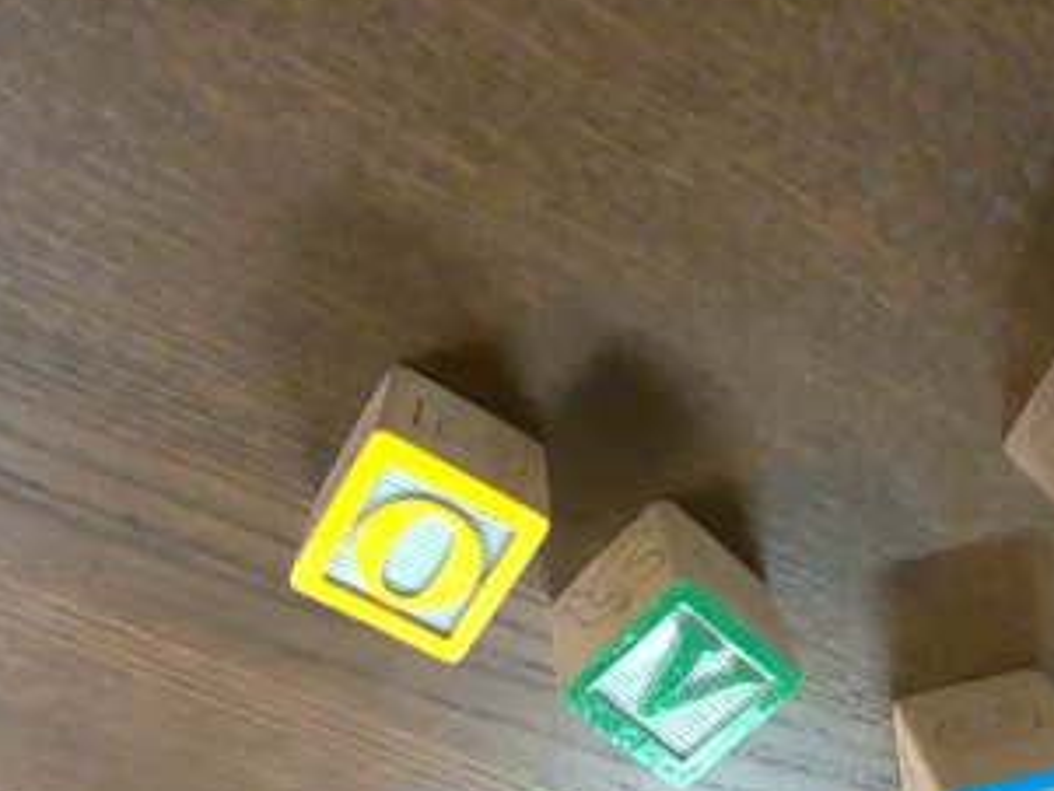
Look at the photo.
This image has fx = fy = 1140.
What depth would a depth sensor at the camera report for the yellow cube seen at (428,523)? Give it in cm. Round it. Tell me briefly.
Answer: Maybe 17 cm.
Does the yellow cube seen at (428,523) measure less than 1 cm from side to side?
Answer: nope
distance the blue-faced cube seen at (1006,775) and the yellow cube seen at (428,523)
Give it in cm. Round it. Tell me briefly.
Answer: Around 11 cm.
Estimate depth: the blue-faced cube seen at (1006,775). Give it in cm. Round it. Tell me briefly.
Answer: Somewhere near 20 cm.
